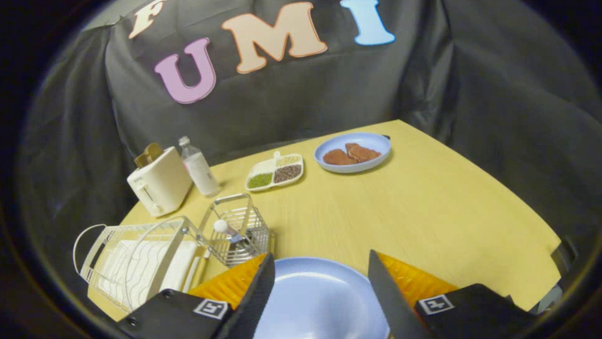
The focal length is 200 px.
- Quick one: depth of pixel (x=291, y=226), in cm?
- 37.3 cm, roughly.
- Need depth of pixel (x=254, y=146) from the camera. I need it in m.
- The camera is 0.891 m from pixel (x=254, y=146).
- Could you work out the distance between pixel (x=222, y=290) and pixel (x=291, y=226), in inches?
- Roughly 11.4 in in a straight line.
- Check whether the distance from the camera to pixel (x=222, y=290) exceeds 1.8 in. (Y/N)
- Y
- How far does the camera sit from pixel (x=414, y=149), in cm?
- The depth is 49.0 cm.
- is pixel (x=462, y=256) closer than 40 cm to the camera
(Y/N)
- Y
